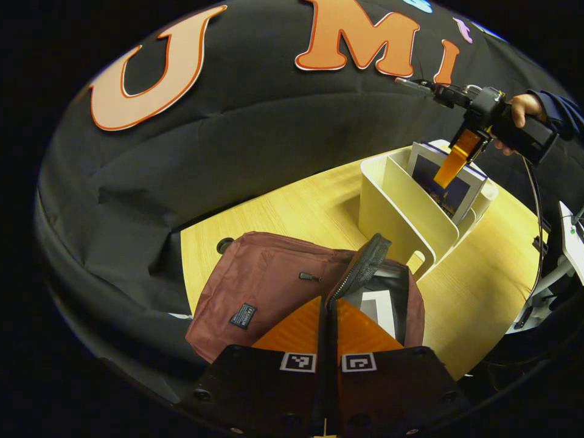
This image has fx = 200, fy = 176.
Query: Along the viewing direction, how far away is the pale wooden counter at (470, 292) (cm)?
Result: 27.0 centimeters
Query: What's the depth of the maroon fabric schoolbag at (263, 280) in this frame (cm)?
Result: 31.4 centimeters
